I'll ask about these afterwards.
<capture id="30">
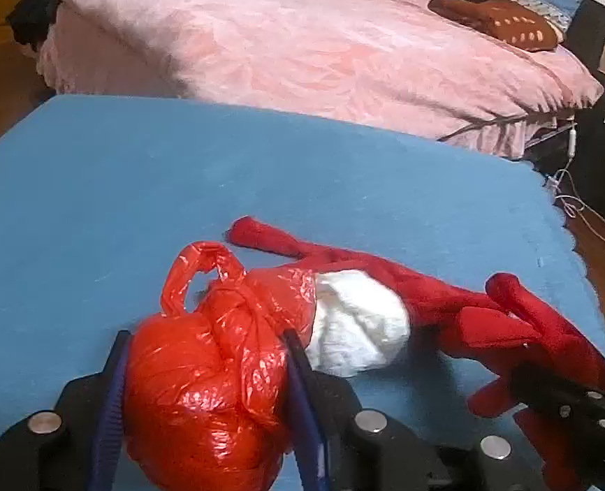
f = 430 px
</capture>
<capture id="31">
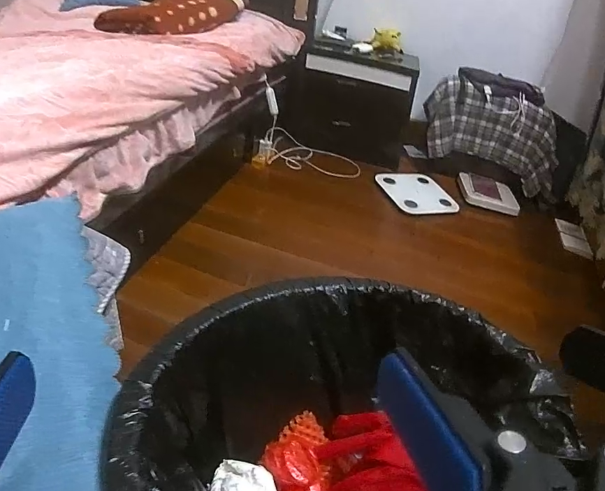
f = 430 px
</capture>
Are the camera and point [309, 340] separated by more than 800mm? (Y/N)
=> N
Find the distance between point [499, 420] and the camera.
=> Approx. 308mm
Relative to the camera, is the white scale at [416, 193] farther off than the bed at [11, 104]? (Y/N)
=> Y
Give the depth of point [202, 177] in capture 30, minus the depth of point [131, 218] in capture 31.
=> -611mm
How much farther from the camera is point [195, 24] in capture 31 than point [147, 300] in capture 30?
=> 1215mm
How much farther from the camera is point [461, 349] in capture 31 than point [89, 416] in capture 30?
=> 298mm
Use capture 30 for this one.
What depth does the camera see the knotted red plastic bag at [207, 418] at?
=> Approx. 92mm
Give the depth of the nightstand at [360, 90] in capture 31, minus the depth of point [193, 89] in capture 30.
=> 1165mm
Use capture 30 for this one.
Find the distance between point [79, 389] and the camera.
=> Approx. 80mm
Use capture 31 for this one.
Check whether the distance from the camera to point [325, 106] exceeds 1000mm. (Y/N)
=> Y
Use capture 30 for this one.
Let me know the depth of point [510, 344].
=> Approx. 180mm
